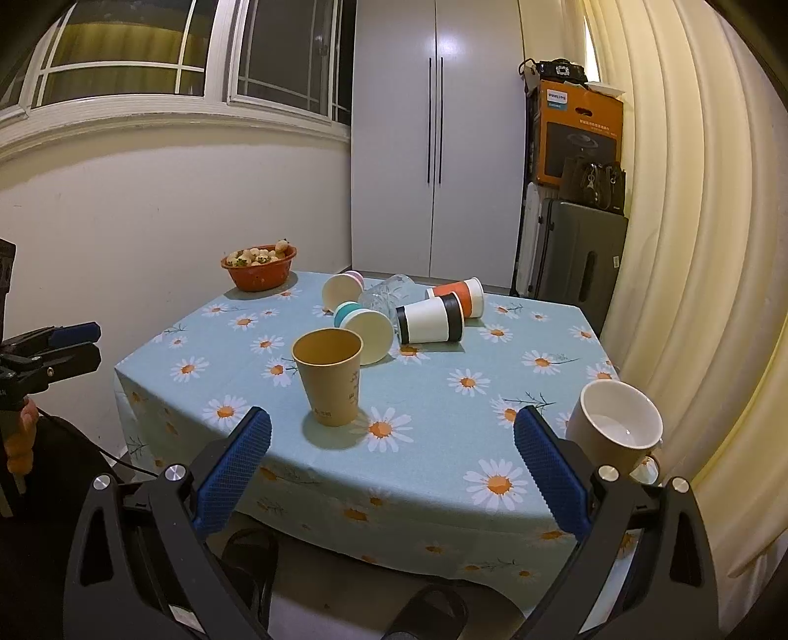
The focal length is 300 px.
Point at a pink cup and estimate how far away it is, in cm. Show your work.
Location: (343, 288)
Edges: (321, 297), (364, 280)
Size in pixels = sqrt((364 - 321)^2 + (297 - 280)^2) = 46 px
True size ≈ 8.2 cm
Depth = focal length * true size / size in pixels = 300 * 8.2 / 46 = 53.5 cm
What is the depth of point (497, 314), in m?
0.551
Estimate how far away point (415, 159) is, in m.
1.519
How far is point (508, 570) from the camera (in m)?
0.257
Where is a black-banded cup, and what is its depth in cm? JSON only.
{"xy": [430, 318], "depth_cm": 42.6}
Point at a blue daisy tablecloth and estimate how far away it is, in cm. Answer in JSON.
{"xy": [443, 419], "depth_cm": 31.8}
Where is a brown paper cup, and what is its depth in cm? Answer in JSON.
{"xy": [328, 375], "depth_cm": 26.5}
